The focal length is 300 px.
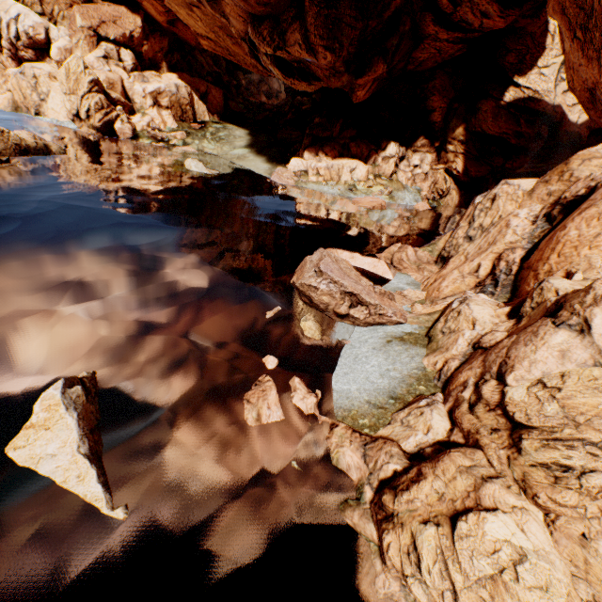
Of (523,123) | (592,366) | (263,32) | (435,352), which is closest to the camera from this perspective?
(592,366)

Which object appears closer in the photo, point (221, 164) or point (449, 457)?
point (449, 457)

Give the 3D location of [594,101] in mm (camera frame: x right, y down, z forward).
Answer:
(25940, -17639, 26562)

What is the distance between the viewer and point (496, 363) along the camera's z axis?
771 centimetres

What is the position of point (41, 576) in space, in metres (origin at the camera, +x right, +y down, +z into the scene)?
(-4.48, 4.76, 5.20)

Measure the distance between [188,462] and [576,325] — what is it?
9.49 m

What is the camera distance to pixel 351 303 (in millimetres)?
13062

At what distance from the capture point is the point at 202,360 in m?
10.0

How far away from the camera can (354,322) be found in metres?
13.2

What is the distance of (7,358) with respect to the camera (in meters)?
8.75

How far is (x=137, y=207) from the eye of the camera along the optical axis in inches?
827

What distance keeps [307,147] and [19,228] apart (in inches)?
1335

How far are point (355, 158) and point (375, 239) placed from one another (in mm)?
22229

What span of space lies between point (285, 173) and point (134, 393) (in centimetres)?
3544

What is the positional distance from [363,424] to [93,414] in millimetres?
7243

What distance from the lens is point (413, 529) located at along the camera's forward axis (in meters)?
5.48

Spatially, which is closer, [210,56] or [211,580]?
[211,580]

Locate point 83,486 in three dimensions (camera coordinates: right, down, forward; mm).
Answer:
(-4589, 3915, 6344)

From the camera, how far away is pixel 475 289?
13344mm

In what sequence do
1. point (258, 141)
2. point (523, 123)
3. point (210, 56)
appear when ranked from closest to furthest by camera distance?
point (523, 123)
point (258, 141)
point (210, 56)

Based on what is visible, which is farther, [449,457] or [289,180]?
[289,180]

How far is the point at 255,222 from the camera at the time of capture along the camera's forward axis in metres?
22.9

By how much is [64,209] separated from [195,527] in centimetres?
2016
